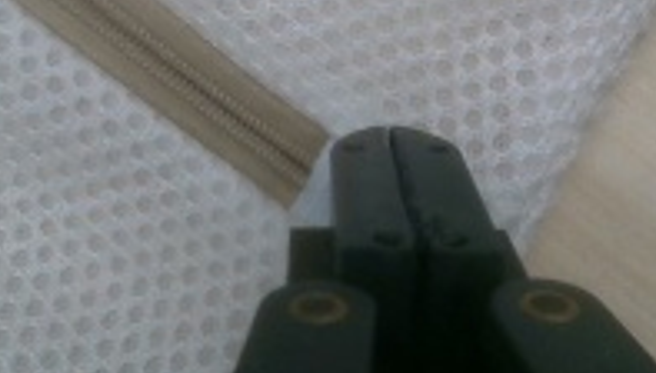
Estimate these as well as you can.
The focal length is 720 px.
Prompt: Can you tell how far the point at (581, 108) is from the camera?
(A) 22 cm
(B) 11 cm
(C) 16 cm
Response: (B) 11 cm

Prompt: Find how much deeper the point at (454, 114) is than the point at (311, 264) in this image.
(A) 14 cm
(B) 6 cm
(C) 3 cm
Response: (C) 3 cm

Prompt: Between the point at (631, 318) and the point at (567, 61), how far is it?
(A) 8 cm
(B) 4 cm
(C) 16 cm
(D) 32 cm
Response: (B) 4 cm

Prompt: Is the point at (374, 291) or is the point at (631, 318) the farther one from the camera?
(A) the point at (374, 291)
(B) the point at (631, 318)
Response: (B) the point at (631, 318)

Prompt: Find the depth of the point at (567, 61).
(A) 18 cm
(B) 47 cm
(C) 29 cm
(D) 11 cm
Response: (D) 11 cm

Prompt: Judge whether the point at (258, 48) lies more than 20 cm away from the camera.
(A) Yes
(B) No
Response: (B) No

Prompt: From the point at (258, 48), how far is the point at (454, 114), in cm? No need to be exact.
Response: 3 cm

